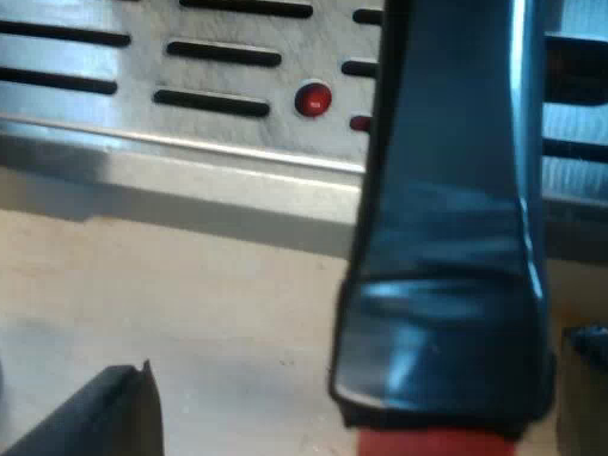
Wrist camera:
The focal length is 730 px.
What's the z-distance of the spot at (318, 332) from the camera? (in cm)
Maybe 24.9 cm.
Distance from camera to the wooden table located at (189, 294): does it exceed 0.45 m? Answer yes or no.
no
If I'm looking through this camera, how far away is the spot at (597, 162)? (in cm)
Depth: 18.2 cm.
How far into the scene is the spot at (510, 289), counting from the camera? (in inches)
Approximately 3.3 in.
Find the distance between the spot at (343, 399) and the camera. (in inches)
Somewhere near 3.4 in.
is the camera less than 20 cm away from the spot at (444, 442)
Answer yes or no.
yes
